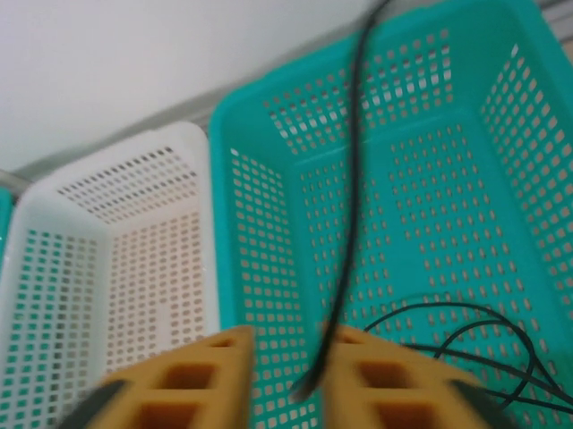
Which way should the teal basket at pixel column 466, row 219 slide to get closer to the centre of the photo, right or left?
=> Left
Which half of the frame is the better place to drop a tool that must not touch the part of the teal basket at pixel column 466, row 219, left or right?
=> Left
